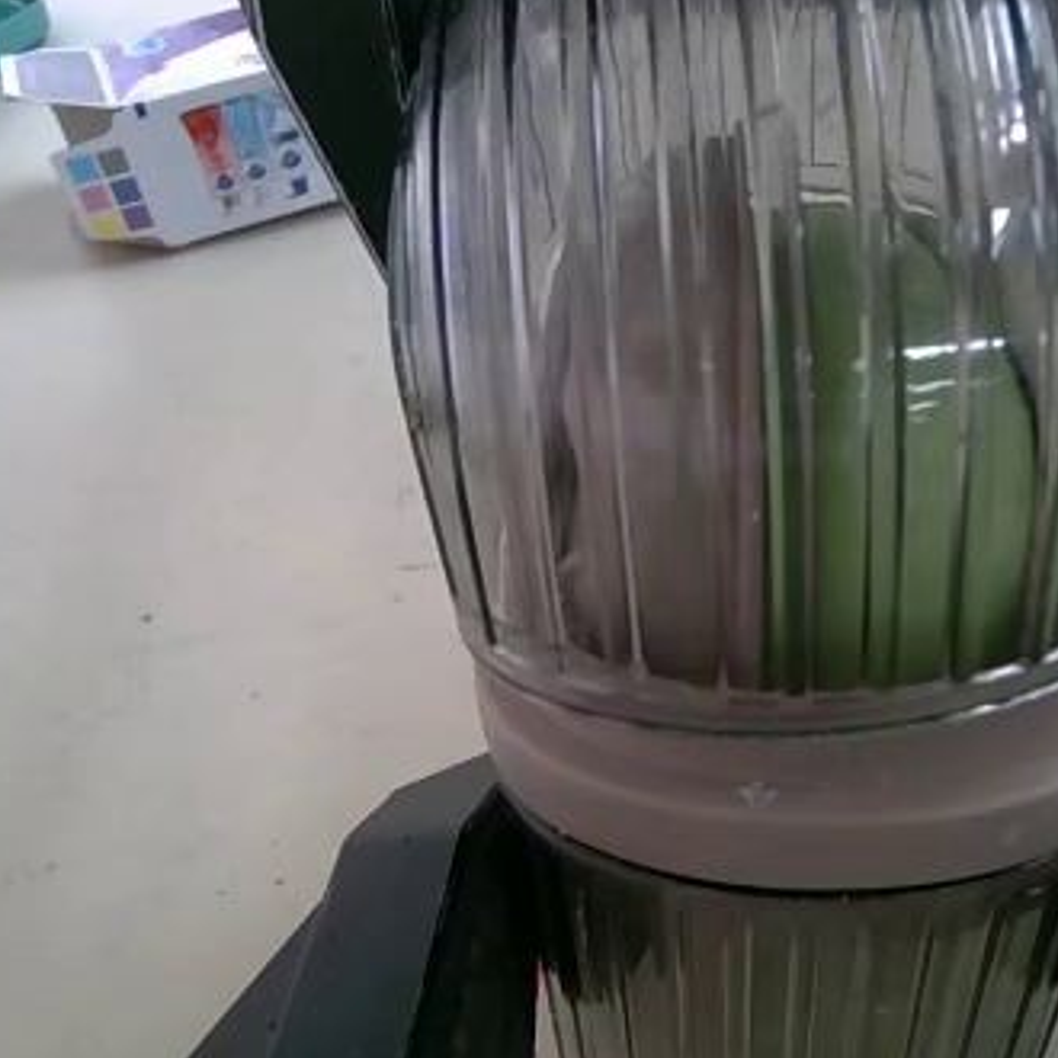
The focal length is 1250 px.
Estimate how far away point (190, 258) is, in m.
0.304
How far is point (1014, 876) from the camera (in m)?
0.071
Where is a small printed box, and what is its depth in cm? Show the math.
Position in the image: (187, 149)
Edges: (141, 39), (198, 239)
Apparent size = sqrt((198 - 141)^2 + (239 - 39)^2) = 208 px
Real size ≈ 4.9 cm
Depth = focal length * real size / apparent size = 1250 * 4.9 / 208 = 29.4 cm
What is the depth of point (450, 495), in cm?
6.6
